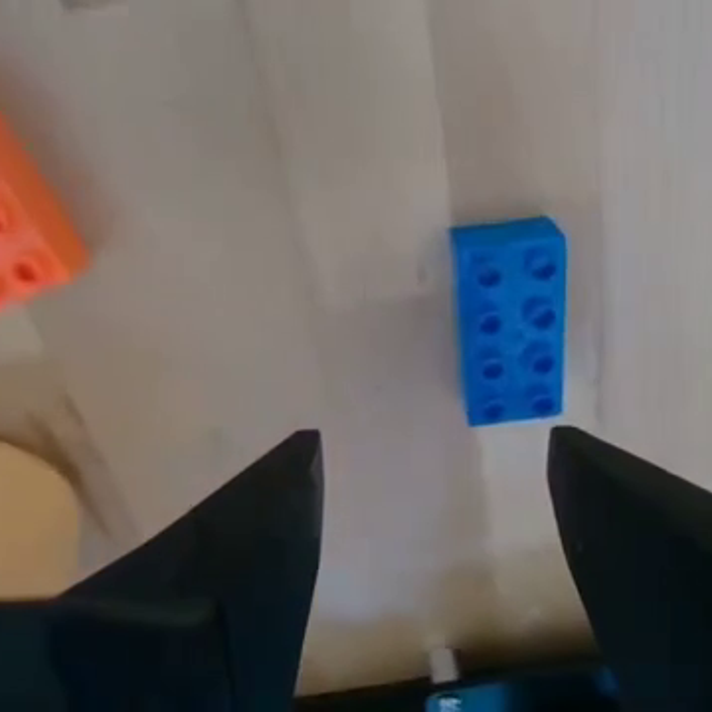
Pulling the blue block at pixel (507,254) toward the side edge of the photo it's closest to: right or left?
right
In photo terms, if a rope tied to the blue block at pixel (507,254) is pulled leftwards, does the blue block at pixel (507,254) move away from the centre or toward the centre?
toward the centre
